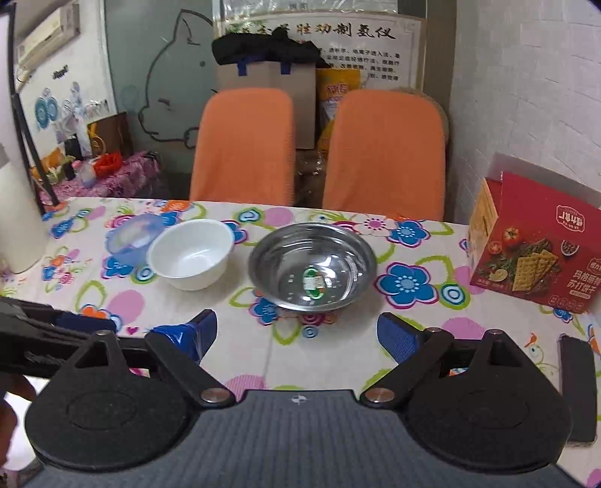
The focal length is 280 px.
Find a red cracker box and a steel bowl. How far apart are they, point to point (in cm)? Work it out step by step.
Red cracker box: pixel (537, 244), depth ≈ 25.0 cm
Steel bowl: pixel (313, 265), depth ≈ 34.6 cm
Gap in the image plane ≈ 27.3 cm
Depth gap = 34.6 - 25.0 = 9.6 cm
Total distance = √(gap in the image plane² + depth gap²) = √(27.3² + 9.6²) = 28.9 cm
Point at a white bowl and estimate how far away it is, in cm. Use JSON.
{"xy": [191, 253], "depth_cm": 38.4}
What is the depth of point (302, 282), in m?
0.329
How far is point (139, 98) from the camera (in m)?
1.312
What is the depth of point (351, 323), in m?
0.299
